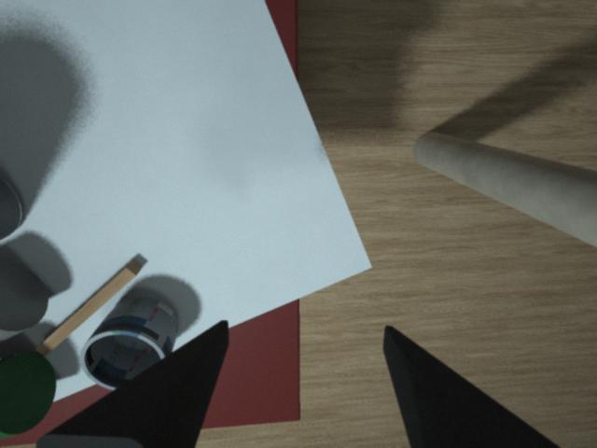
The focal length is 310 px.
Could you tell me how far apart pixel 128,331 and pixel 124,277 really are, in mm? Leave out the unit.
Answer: 38
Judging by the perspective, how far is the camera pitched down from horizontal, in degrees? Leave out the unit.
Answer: 67
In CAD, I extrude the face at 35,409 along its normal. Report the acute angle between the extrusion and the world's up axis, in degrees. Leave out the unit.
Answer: 90
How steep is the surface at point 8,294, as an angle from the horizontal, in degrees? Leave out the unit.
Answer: 90
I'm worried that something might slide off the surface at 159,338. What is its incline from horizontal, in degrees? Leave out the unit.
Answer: 89
